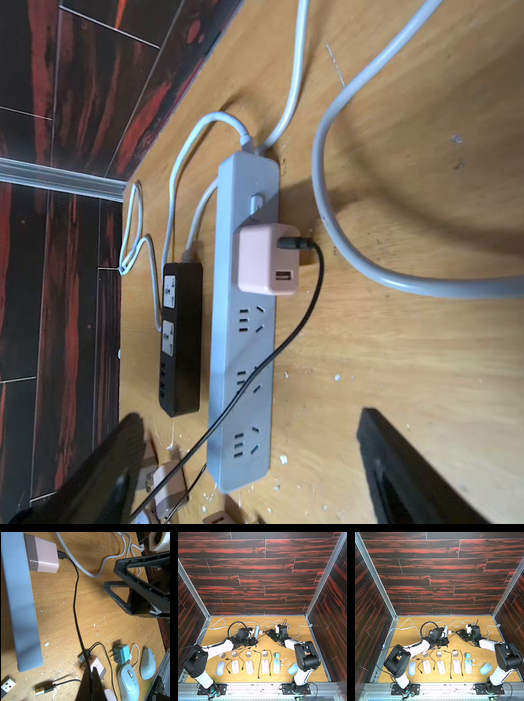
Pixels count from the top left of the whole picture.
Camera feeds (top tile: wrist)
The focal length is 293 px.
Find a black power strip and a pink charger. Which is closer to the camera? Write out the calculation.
Black power strip: pixel (179, 336), depth ≈ 31.8 cm
Pink charger: pixel (267, 262), depth ≈ 17.3 cm
Depths: 17.3 < 31.8
Answer: pink charger
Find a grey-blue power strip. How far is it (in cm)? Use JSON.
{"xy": [241, 326], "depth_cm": 20.5}
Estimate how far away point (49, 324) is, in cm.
66.0
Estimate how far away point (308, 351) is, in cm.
19.7
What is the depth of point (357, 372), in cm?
16.7
